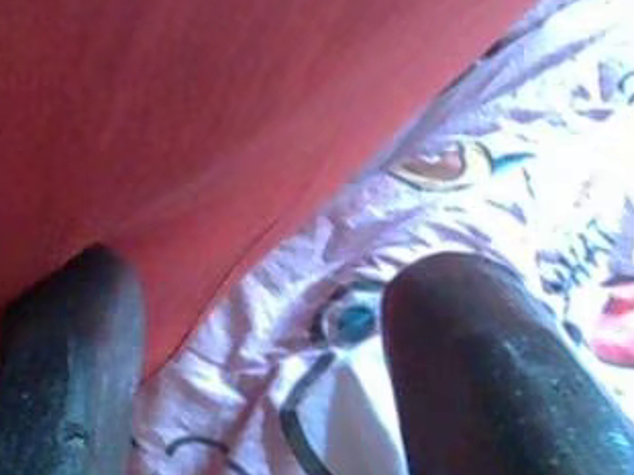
Query: I need to know which of the surface at (64, 131) and the surface at (259, 276) is farther from the camera.
Result: The surface at (259, 276).
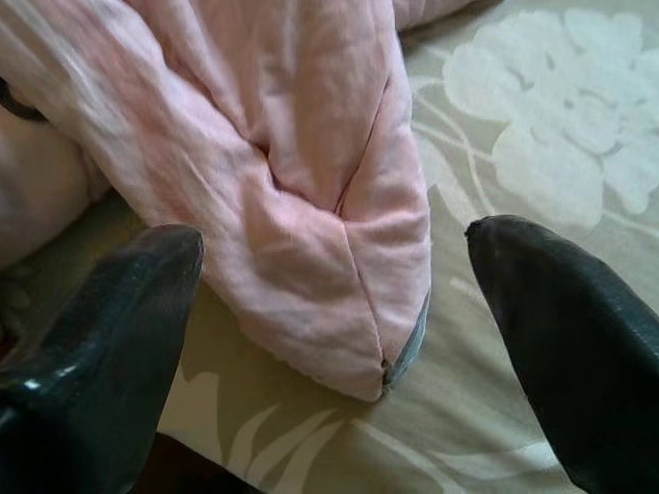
Query: I need to know which of the surface at (450, 112) and the surface at (417, 239) is farther from the camera.
Result: The surface at (450, 112).
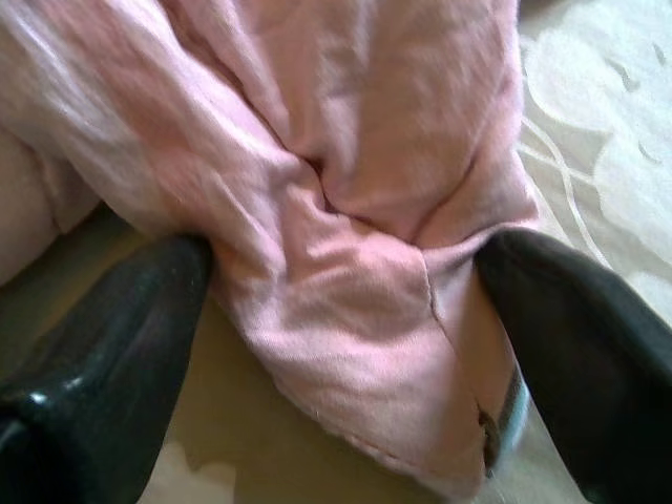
Query: I need to know which of the surface at (643, 118) and the surface at (277, 16) is farther from the camera.
Result: The surface at (643, 118).
